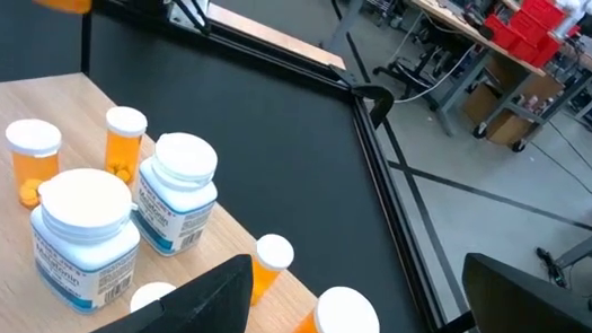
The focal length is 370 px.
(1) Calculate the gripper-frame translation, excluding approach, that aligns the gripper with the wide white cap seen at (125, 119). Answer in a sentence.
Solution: The offset is 15.3 centimetres to the left and 2.2 centimetres up.
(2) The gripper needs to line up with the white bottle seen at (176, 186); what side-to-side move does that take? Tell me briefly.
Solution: Maybe 10.4 centimetres to the left.
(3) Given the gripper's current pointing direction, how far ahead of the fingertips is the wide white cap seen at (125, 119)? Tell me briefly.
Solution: Roughly 17.0 centimetres ahead of the tips.
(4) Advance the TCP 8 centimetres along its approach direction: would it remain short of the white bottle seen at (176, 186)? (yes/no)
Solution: yes
